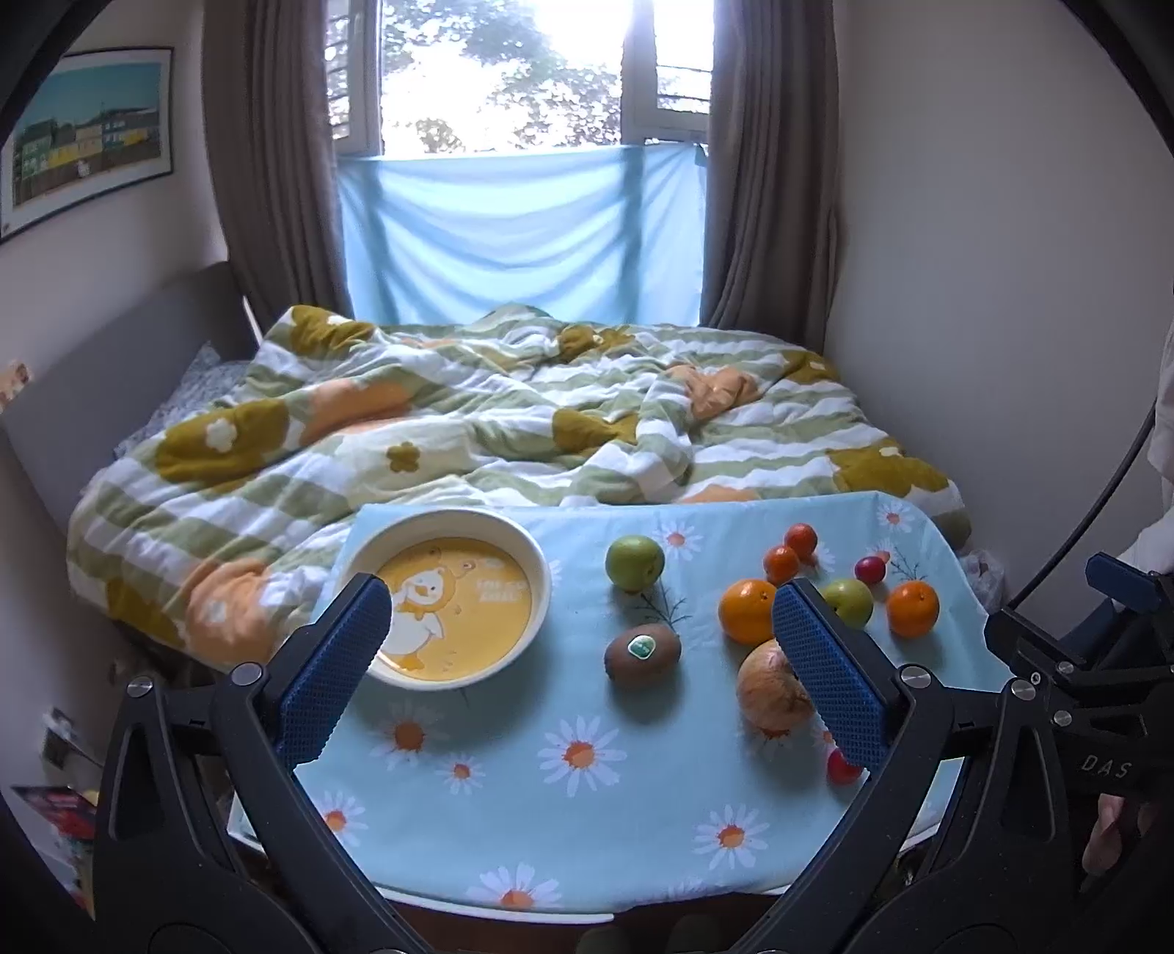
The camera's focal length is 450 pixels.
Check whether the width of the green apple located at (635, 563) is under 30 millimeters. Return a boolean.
False

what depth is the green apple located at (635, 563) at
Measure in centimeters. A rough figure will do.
38 centimeters

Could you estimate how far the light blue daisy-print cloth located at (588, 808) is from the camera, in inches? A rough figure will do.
10 inches

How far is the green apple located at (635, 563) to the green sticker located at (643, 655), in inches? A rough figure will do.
3 inches

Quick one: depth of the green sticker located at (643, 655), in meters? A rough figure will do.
0.31 meters

